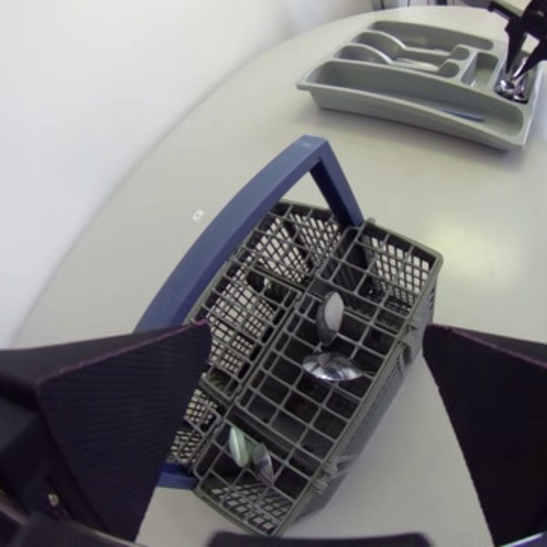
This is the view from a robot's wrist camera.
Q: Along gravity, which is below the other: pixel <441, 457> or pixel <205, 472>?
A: Pixel <441, 457>
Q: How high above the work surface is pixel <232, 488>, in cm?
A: 12.0 centimeters
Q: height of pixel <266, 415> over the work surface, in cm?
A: 11.6 centimeters
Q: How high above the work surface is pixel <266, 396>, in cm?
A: 12.0 centimeters
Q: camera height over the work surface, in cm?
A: 32.0 centimeters
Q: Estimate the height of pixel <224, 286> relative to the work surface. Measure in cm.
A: 11.4 centimeters
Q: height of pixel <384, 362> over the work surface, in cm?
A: 12.0 centimeters
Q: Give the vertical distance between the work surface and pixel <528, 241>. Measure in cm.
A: 0.0 centimeters
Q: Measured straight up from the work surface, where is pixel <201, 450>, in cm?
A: 12.0 centimeters
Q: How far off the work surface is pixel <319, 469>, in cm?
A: 12.0 centimeters
